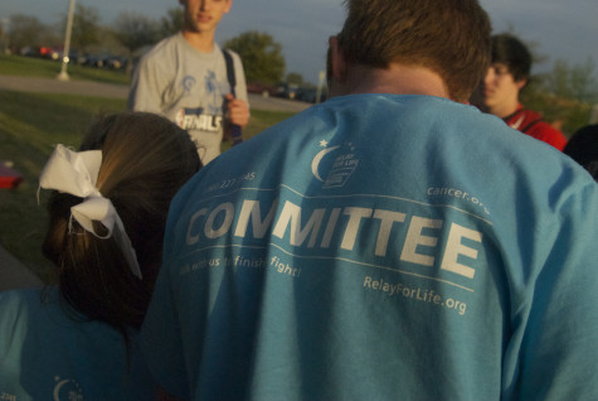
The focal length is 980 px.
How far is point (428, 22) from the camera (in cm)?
169.2
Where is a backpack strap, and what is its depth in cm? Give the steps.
Position in the image: (233, 83)
Endpoints: (227, 51), (237, 144)
Span in pixels = sqrt((237 - 227)^2 + (144 - 51)^2) = 94 px
Actual span: about 28.9 cm
Depth = focal length * actual span / span in pixels = 980 * 28.9 / 94 = 301.3 cm
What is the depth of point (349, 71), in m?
1.75
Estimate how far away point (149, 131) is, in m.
1.96
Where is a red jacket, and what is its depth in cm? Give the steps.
Position in the image: (535, 127)
Endpoints: (510, 115), (565, 144)
Span in pixels = sqrt((565 - 510)^2 + (144 - 115)^2) = 62 px
Actual span: about 18.7 cm
Depth = focal length * actual span / span in pixels = 980 * 18.7 / 62 = 295.6 cm
